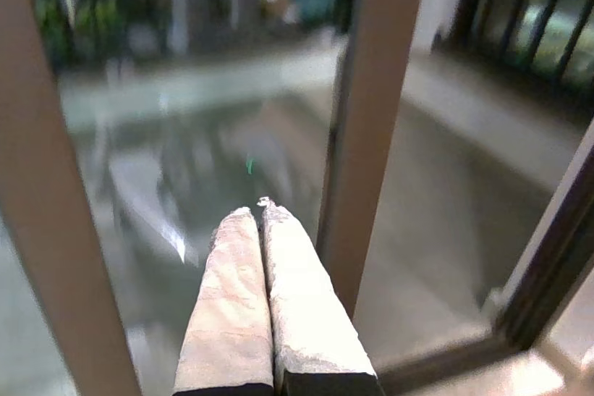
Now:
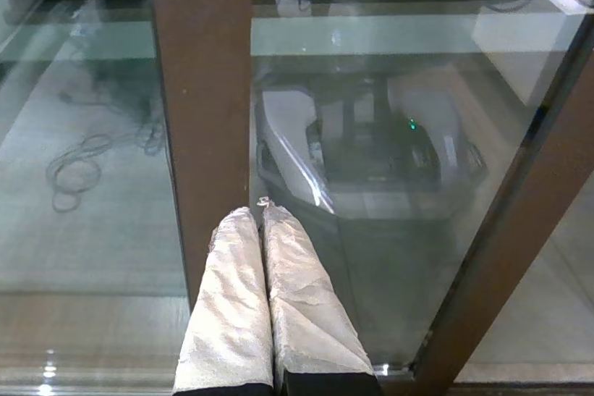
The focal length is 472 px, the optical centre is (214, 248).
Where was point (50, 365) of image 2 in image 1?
out of view
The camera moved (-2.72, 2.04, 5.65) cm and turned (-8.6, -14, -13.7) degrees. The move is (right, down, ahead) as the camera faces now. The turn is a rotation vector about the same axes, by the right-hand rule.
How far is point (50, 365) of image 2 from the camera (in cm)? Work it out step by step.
In image 1: out of view, so can't triangulate
Depth by eye: about 100.9 cm
